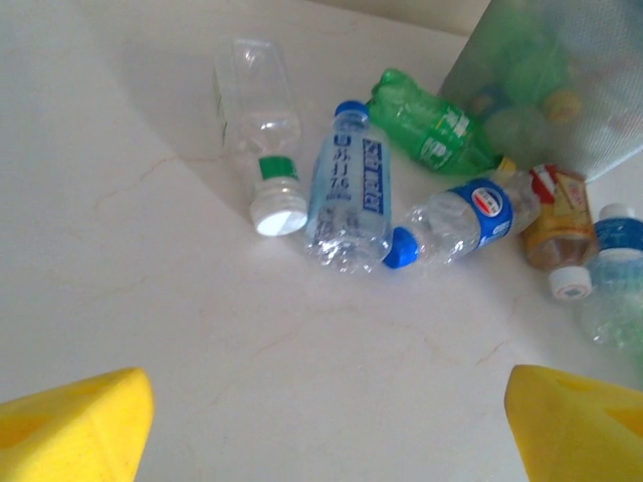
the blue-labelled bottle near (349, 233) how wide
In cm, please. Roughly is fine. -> Maybe 6 cm.
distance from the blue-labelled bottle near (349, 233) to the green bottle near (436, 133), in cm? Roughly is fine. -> About 17 cm.
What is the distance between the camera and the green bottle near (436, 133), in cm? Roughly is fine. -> About 37 cm.
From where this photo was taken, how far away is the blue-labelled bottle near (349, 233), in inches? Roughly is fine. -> Close to 10 in.
